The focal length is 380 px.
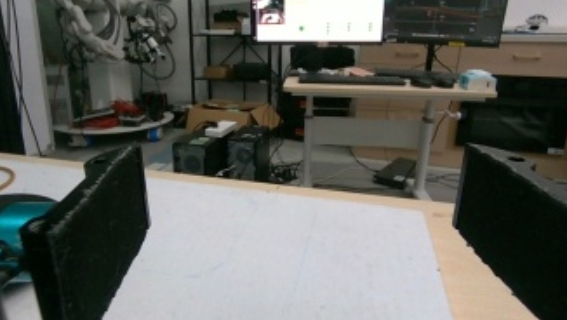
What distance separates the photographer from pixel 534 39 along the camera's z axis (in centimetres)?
218.4

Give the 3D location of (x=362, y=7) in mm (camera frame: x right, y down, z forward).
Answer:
(351, -679, 1675)

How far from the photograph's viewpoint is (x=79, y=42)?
256.9cm

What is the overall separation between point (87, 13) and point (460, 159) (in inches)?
112.52

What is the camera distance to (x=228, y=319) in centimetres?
29.0

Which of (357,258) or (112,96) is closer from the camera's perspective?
(357,258)

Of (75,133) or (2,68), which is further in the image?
(75,133)

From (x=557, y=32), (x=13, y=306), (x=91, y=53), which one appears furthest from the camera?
(x=91, y=53)

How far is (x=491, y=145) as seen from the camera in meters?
2.462

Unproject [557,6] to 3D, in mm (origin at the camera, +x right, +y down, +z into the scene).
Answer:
(1793, -1013, 2532)

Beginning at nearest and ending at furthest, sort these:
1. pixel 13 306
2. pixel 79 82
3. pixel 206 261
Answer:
pixel 13 306, pixel 206 261, pixel 79 82

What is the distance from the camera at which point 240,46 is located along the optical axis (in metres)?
3.337

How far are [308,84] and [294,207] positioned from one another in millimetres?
1100

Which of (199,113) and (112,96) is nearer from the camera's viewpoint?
(199,113)

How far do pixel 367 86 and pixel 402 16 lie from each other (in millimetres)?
499

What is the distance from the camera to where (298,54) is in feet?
10.077

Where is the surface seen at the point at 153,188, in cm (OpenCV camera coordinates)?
(-17.9, 3.9, 51.4)

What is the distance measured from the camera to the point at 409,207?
1.600 feet

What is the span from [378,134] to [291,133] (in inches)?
46.79

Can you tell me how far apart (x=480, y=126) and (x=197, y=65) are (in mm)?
2351

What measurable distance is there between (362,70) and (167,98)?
2221 millimetres

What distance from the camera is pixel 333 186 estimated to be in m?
2.210

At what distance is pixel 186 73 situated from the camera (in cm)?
344.0
